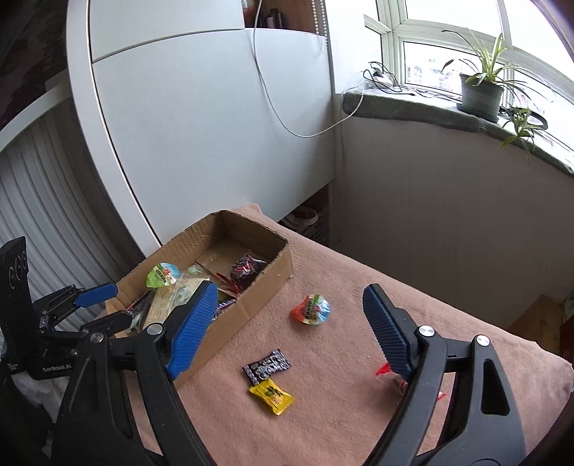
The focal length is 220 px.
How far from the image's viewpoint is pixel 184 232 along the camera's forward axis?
1.109ft

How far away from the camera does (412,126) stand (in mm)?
498

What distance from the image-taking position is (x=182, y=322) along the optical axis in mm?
76

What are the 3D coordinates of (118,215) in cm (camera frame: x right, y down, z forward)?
(-28.5, -1.9, 29.1)

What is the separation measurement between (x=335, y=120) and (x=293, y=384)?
710 millimetres

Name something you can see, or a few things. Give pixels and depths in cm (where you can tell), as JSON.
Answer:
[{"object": "pink-covered counter", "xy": [323, 423]}, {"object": "jelly cup", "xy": [310, 308], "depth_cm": 25.8}]

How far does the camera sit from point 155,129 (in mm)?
295

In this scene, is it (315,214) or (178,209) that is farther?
(315,214)

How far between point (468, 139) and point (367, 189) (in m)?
0.39

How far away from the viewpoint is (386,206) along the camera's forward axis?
0.70 metres

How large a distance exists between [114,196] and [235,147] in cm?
26.4

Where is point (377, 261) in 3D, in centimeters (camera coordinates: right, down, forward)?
(37.0, 14.3, 86.0)

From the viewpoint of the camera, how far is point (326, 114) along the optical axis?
628 mm

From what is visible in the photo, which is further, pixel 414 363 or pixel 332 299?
pixel 332 299

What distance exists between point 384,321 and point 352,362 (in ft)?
0.57

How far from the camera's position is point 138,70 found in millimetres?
221

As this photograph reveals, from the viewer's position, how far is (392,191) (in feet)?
2.15

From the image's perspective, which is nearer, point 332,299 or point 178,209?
point 332,299
